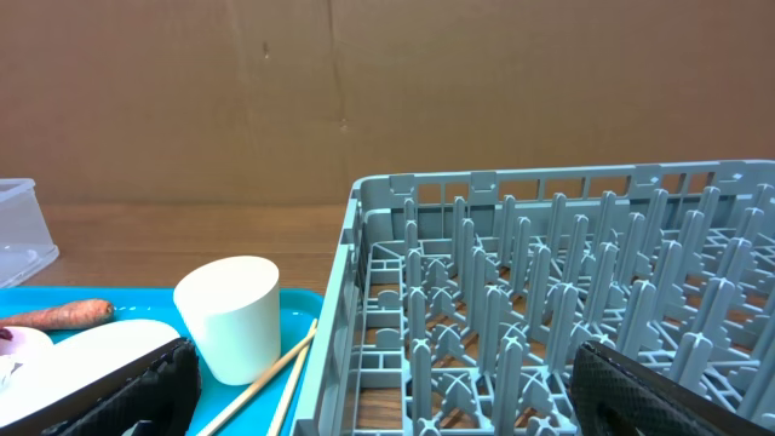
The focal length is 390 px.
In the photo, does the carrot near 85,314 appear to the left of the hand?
Yes
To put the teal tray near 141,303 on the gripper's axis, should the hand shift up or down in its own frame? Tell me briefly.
Shift down.
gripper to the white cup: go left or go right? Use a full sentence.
To line up with the white cup, the gripper must shift left.
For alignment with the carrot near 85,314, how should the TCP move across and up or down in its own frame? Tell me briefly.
It's 29.2 cm to the left and 17.3 cm down.
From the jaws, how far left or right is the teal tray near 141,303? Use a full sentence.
The lateral offset of the teal tray from the gripper fingertips is 26.5 cm to the left.
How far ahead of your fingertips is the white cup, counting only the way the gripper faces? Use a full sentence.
The approach depth from the fingertips to the white cup is about 16.8 cm.
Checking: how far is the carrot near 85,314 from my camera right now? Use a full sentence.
The z-distance from the camera to the carrot near 85,314 is 37.8 cm.
